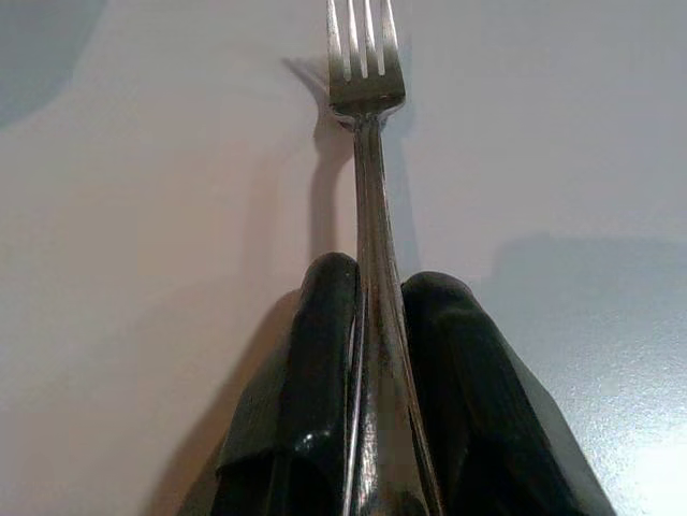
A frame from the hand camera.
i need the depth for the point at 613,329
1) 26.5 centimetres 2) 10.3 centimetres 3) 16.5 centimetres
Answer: 2
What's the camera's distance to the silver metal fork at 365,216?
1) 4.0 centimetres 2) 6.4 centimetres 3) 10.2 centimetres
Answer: 3
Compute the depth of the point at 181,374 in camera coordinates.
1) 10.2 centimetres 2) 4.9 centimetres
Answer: 1
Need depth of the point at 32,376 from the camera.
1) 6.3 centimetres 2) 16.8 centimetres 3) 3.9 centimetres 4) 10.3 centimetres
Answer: 4
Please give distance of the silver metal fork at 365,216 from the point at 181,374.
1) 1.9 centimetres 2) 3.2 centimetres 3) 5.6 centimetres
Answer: 3
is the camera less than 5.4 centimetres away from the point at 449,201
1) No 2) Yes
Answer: 1
